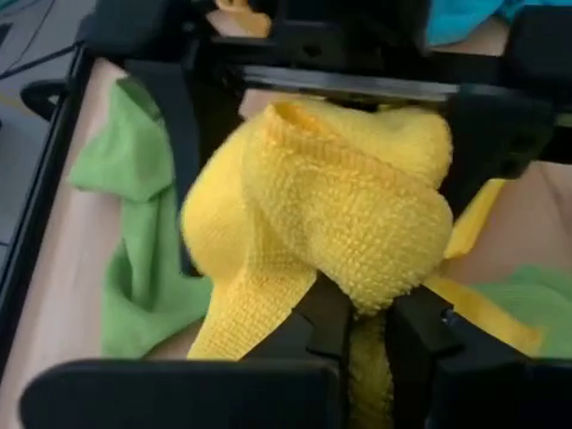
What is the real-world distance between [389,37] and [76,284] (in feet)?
1.285

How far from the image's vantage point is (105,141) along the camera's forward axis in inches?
16.34

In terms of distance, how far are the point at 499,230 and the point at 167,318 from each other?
258 mm

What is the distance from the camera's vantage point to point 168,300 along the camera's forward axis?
13.28 inches

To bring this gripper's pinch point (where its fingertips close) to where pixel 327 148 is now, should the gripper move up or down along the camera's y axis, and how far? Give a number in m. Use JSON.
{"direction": "up", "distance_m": 0.036}

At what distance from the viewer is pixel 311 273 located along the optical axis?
10.4 centimetres

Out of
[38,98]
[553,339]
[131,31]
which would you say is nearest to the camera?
[131,31]

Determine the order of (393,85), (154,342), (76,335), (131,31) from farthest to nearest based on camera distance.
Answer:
(76,335)
(154,342)
(131,31)
(393,85)

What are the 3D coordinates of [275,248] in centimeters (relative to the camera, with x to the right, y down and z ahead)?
(-0.2, 0.9, 10.6)

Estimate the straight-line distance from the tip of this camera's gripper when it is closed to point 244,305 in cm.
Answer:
3.3

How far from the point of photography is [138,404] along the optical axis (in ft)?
0.120

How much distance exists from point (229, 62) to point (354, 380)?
0.415 feet

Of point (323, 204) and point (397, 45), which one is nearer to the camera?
point (323, 204)

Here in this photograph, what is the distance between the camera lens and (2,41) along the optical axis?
3.172 m

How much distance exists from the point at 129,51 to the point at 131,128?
0.883ft

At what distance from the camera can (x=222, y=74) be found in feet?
0.519

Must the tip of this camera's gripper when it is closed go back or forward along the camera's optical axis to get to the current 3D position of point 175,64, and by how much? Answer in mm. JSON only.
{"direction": "forward", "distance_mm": 38}

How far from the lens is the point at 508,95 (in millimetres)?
96

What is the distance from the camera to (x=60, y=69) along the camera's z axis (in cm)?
260.8

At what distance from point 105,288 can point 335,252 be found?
0.971ft

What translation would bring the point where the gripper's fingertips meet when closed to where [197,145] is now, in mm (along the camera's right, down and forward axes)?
(-56, -47, 46)

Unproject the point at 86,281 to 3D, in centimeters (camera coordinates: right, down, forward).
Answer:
(-19.6, 6.7, 40.1)

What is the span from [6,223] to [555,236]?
7.829ft

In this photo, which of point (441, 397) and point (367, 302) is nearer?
point (441, 397)

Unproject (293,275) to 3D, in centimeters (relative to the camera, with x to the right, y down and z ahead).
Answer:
(0.2, 1.7, 10.6)

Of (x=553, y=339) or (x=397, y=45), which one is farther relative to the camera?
(x=553, y=339)

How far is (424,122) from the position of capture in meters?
0.107
